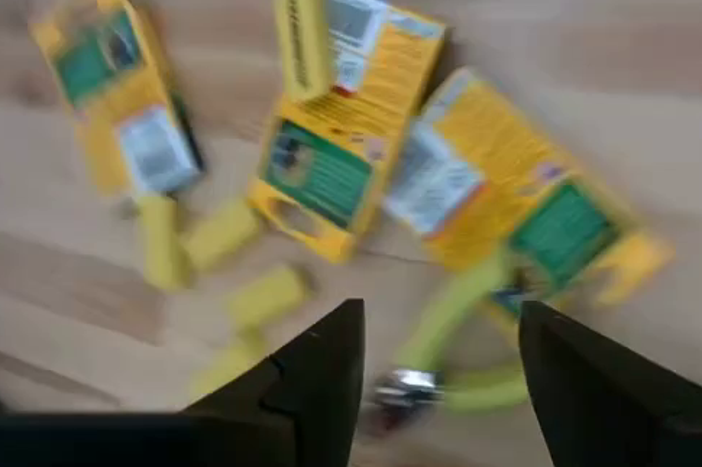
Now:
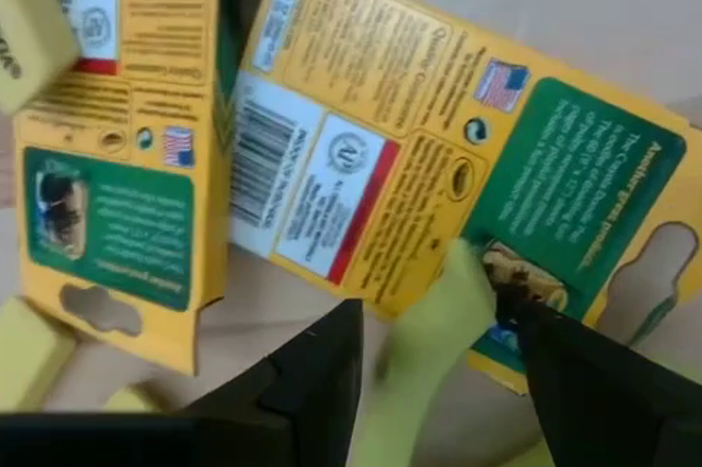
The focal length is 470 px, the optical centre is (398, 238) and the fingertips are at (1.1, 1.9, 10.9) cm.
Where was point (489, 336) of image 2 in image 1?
[503, 296]
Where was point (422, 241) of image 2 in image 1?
[482, 235]
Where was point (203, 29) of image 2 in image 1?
[408, 95]
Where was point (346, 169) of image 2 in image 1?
[453, 186]
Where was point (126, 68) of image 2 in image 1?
[358, 99]
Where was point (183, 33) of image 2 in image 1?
[397, 93]
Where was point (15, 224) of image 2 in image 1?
[255, 155]
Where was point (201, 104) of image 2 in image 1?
[394, 132]
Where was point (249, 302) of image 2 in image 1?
[373, 239]
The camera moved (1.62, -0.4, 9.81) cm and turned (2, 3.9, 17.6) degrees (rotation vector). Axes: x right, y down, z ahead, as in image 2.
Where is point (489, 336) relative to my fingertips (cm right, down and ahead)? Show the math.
In image 1: (503, 296)
Lens distortion: small
Corrected for the turn = (503, 296) rotated by (-2, -3.9, -17.6) degrees = (486, 282)
Parallax in y = 282 − 336 = -54 px
Pixels from centre = 282 − 238 = 44 px
Depth = (focal length × move down − pixels from centre × move ahead) / parallax = (470 × (-0.4) − 44 × 9.81) / (-54) = (-188 − 431.64) / (-54) = -619.64 / (-54) = 11.5 cm
Right of the camera = (x − centre x) × depth / focal length = (489 − 398) × 11.5 / 470 = 2.2 cm
Down from the camera = (y − centre y) × depth / focal length = (336 − 238) × 11.5 / 470 = 2.4 cm
From the fingertips = (right, down, depth) − fingertips = (2.2, 2.4, 11.5) − (1.1, 1.9, 10.9) = (1.1, 0.5, 0.6) cm
Between the fingers? yes
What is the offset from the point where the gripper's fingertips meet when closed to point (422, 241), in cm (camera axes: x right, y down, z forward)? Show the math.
In image 1: (482, 235)
Lens distortion: small
Corrected for the turn = (482, 235) rotated by (-2, -3.9, -17.6) degrees = (448, 231)
Parallax in x = 448 − 422 = 26 px
Pixels from centre = 448 − 398 = 50 px
Depth = (focal length × move right − pixels from centre × move ahead) / parallax = (470 × 1.62 − 50 × 9.81) / 26 = (761.4 − 490.5) / 26 = 270.9 / 26 = 10.4 cm
Right of the camera = (x − centre x) × depth / focal length = (422 − 398) × 10.4 / 470 = 0.5 cm
Down from the camera = (y − centre y) × depth / focal length = (241 − 238) × 10.4 / 470 = 0.1 cm
From the fingertips = (right, down, depth) − fingertips = (0.5, 0.1, 10.4) − (1.1, 1.9, 10.9) = (-0.6, -1.8, -0.5) cm
Between the fingers? no
